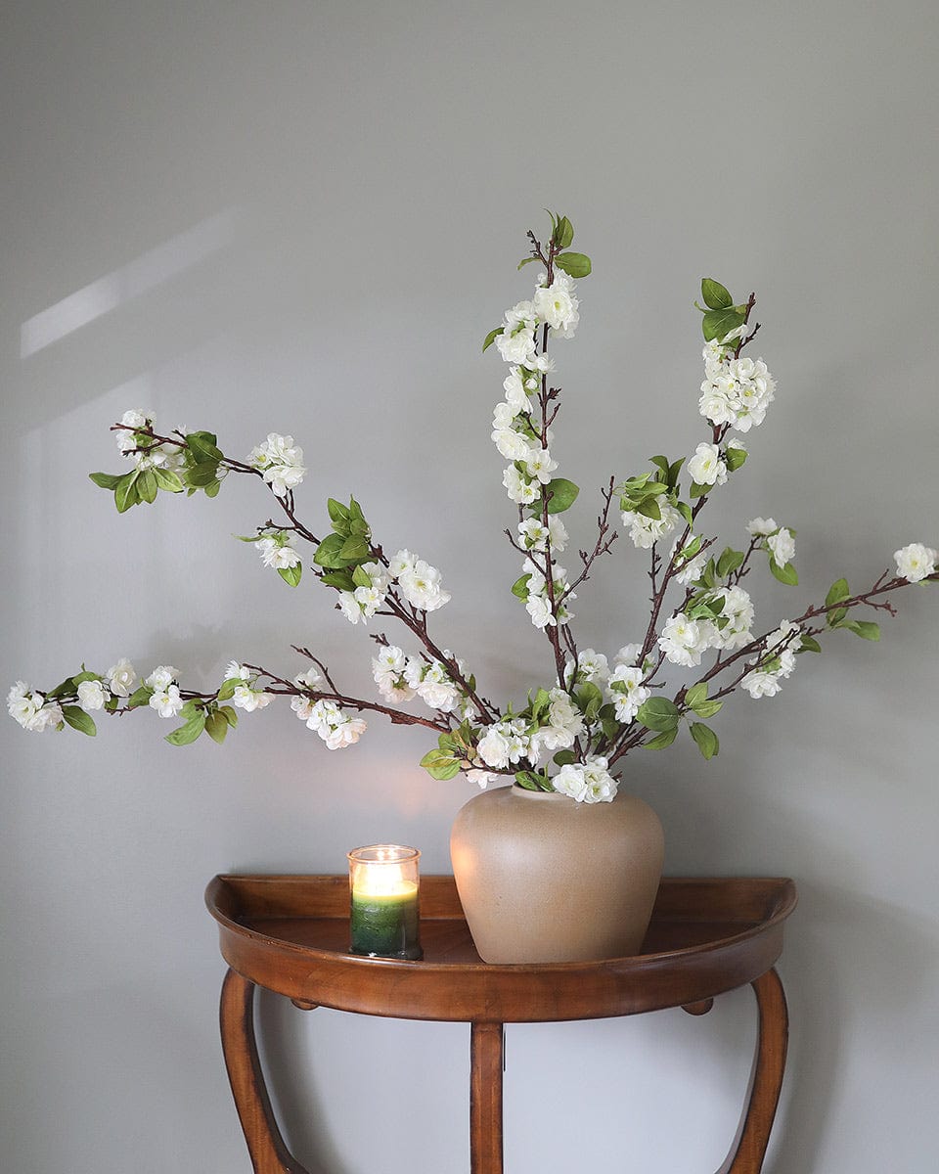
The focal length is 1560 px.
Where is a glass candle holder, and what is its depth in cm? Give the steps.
Location: (383, 902)
Opposite edges: (380, 844), (387, 957)
Size in the image = √((387 - 380)² + (957 - 844)²) = 113 px
Actual size ≈ 12.9 cm
Distance from the camera = focal length × actual size / size in the image = 1560 × 12.9 / 113 = 178.1 cm
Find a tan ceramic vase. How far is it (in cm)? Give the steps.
Location: (556, 874)
Opposite edges: (454, 869), (656, 880)
Size in the image = √((656 - 454)² + (880 - 869)²) = 202 px
Actual size ≈ 22.2 cm
Distance from the camera = focal length × actual size / size in the image = 1560 × 22.2 / 202 = 171.4 cm
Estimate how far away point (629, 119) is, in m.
2.052
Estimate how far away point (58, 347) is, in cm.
206.4
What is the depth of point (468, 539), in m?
2.040
